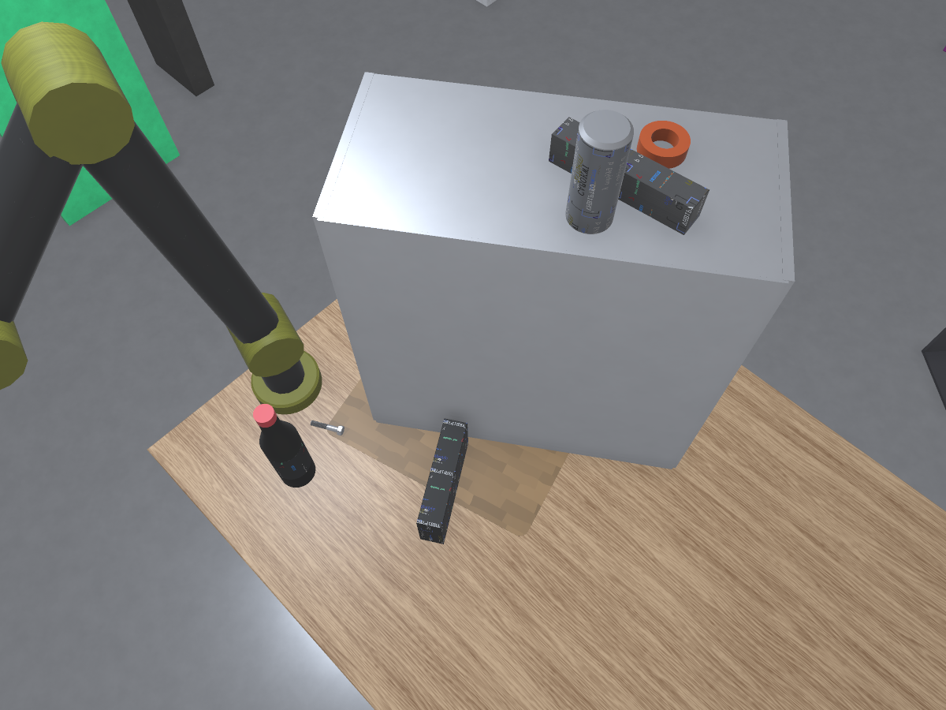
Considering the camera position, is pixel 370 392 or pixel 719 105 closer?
pixel 370 392

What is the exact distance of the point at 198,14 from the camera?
3216mm

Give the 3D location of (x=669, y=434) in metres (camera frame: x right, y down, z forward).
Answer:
(0.303, 0.122, 1.139)

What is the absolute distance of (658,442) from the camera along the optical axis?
117.2 cm

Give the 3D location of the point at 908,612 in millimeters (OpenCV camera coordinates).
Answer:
(670, 396, 1137)

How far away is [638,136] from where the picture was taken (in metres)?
0.885

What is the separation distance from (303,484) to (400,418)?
0.642 ft

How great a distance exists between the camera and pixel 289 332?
1154 millimetres

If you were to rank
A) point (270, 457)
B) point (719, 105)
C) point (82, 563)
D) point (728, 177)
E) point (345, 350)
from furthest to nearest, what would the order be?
point (719, 105) > point (82, 563) > point (345, 350) > point (270, 457) > point (728, 177)

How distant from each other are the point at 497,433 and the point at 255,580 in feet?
3.646

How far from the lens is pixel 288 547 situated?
3.919ft

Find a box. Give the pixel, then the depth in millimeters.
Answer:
[443, 481], 1154 millimeters

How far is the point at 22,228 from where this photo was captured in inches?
28.46

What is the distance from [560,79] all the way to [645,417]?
224.8cm

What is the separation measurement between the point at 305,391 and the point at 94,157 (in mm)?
623

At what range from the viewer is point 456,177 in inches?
33.68

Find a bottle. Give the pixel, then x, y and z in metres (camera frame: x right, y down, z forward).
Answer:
[284, 447], at (-0.285, 0.140, 1.116)

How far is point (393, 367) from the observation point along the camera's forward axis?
110.5 cm
